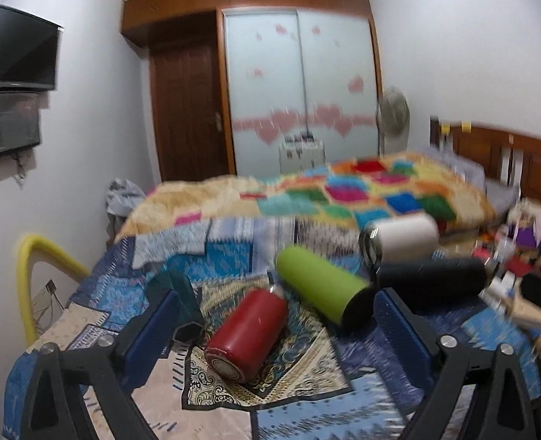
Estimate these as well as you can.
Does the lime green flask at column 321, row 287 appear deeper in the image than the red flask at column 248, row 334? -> Yes.
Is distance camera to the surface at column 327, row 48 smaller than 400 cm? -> Yes.
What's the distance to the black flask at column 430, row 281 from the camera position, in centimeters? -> ~26.0 cm.
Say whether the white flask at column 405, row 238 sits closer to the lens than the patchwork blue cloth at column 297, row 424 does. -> No.
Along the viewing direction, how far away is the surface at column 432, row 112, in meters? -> ~1.399 m.
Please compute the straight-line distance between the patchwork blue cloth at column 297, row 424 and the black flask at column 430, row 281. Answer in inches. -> ~9.4 in.
